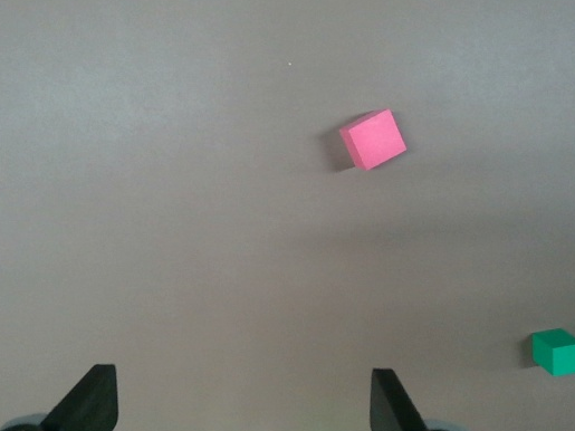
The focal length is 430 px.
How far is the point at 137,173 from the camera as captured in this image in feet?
2.017

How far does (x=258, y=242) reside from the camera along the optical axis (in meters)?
0.649

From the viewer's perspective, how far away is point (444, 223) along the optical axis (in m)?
0.663

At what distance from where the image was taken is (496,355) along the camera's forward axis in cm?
71.8

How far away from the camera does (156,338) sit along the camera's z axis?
0.669 meters

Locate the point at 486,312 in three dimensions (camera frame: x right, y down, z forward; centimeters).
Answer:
(31.9, 15.6, 70.0)

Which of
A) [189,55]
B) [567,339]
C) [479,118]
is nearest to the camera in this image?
[189,55]

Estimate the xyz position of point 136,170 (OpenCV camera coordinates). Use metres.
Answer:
(-0.216, -0.065, 0.614)

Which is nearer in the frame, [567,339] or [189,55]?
[189,55]

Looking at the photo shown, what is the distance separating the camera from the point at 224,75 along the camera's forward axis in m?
0.596

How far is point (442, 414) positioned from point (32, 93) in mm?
812

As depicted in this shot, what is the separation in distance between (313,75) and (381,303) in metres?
0.359

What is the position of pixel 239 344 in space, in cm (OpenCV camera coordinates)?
(-7.7, 20.5, 68.1)

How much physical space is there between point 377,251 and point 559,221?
285 mm

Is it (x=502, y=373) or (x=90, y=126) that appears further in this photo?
(x=502, y=373)

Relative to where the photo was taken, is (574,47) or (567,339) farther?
(567,339)

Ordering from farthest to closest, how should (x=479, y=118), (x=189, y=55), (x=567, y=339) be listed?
(x=567, y=339) → (x=479, y=118) → (x=189, y=55)

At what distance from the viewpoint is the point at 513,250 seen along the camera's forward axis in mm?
681

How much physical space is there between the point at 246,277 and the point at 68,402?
541 mm

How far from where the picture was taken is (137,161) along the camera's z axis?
0.611m

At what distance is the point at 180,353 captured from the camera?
67.7 centimetres

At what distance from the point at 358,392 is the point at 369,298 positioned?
168 mm

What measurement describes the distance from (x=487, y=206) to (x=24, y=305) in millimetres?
724
